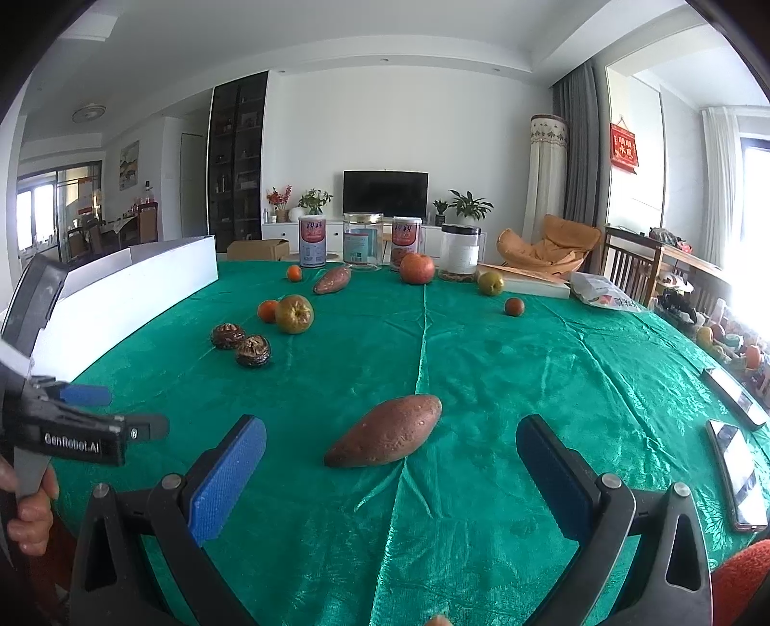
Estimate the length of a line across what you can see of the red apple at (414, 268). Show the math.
Physical size ≈ 6.7 cm
Endpoints: (399, 268), (434, 268)
Size in the image = 434 - 399 = 35 px
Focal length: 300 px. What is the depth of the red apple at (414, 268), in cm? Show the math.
Depth = focal length · physical size / size in the image = 300 · 6.7 / 35 = 57.4 cm
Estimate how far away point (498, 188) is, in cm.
271.8
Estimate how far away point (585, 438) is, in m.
0.201
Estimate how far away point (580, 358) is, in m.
0.325
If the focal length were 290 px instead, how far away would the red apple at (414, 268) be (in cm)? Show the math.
Depth = focal length · physical size / size in the image = 290 · 6.7 / 35 = 55.5 cm
